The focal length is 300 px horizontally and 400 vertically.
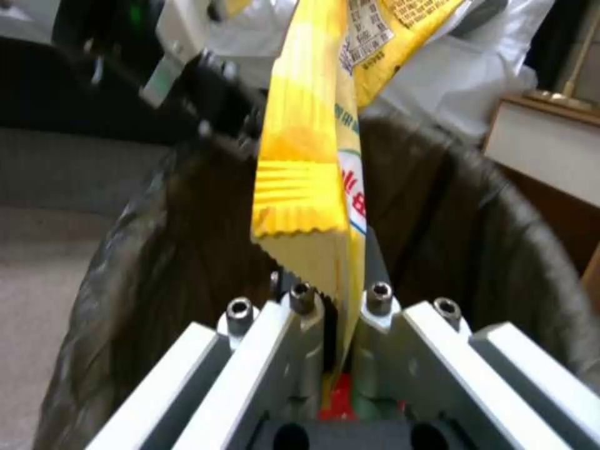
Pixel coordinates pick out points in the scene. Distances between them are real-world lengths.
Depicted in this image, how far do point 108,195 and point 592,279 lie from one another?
127.1cm

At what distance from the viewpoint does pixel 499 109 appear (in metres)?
1.00

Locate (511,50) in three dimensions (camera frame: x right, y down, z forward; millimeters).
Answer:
(725, -451, 1027)

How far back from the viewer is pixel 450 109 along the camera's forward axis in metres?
0.95

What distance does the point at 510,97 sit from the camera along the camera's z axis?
0.97 m

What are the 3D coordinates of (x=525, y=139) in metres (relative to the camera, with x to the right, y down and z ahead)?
(0.700, -0.199, 0.930)

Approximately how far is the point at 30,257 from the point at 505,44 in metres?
1.42

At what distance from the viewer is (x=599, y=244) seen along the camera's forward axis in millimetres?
794

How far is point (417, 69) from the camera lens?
0.86m

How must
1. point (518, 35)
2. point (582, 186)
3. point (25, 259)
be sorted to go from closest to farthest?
point (25, 259) < point (582, 186) < point (518, 35)

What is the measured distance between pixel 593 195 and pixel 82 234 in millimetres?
1262

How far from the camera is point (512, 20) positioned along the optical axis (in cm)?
104.7

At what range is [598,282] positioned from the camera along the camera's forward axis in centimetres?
84.5

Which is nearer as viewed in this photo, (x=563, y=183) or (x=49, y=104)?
(x=49, y=104)

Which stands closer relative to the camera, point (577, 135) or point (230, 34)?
point (230, 34)

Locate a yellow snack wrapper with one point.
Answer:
(312, 187)

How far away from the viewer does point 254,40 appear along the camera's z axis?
2.103 ft

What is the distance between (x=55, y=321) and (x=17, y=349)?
5.2cm
